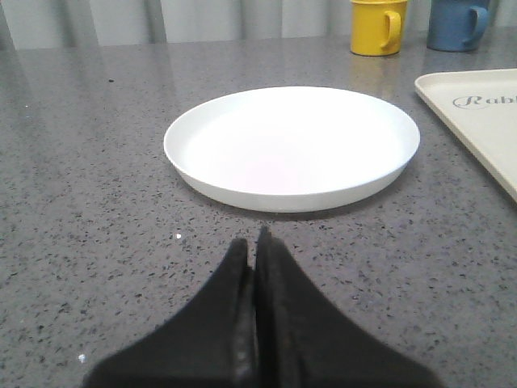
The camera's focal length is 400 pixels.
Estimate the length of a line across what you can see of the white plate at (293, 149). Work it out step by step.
Real span ≈ 16.6 cm
Edges: (164, 149), (416, 149)
Span in pixels = 416 - 164 = 252 px
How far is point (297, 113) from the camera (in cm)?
36.4
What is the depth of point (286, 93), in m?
0.375
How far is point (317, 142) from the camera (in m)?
0.316
